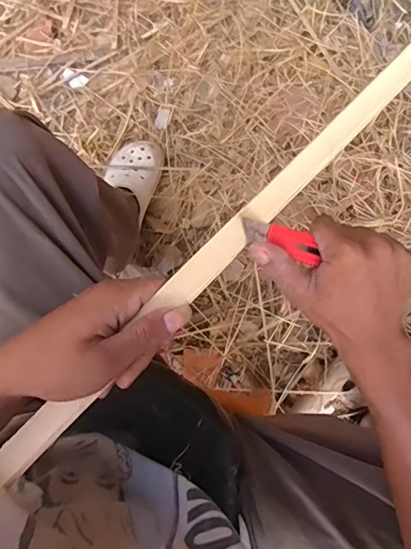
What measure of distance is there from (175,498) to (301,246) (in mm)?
266

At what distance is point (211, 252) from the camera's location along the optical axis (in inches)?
12.34

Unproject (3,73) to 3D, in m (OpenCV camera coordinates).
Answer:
(-0.424, -0.427, 0.934)

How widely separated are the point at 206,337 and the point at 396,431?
0.560m

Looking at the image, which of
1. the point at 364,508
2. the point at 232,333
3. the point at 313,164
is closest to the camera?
the point at 313,164

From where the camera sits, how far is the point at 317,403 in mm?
781

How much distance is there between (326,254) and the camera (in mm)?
318

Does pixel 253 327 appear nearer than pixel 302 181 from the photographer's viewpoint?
No

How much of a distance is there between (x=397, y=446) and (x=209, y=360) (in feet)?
1.798

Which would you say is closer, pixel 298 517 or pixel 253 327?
pixel 298 517

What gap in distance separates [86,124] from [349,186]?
549 mm

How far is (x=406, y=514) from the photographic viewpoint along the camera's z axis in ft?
1.164

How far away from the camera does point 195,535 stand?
1.310 ft

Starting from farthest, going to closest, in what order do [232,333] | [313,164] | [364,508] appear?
[232,333] → [364,508] → [313,164]

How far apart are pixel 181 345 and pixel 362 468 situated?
42.3cm

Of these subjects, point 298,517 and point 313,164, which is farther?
point 298,517

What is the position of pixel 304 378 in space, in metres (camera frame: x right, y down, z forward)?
(0.184, 0.187, 0.822)

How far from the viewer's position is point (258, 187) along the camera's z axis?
2.819ft

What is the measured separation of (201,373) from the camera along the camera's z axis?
86.8cm

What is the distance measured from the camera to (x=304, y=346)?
0.820 m

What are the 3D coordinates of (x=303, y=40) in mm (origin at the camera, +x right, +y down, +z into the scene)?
(206, -492, 865)

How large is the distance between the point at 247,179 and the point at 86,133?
0.348 m

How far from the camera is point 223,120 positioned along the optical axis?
87.1cm
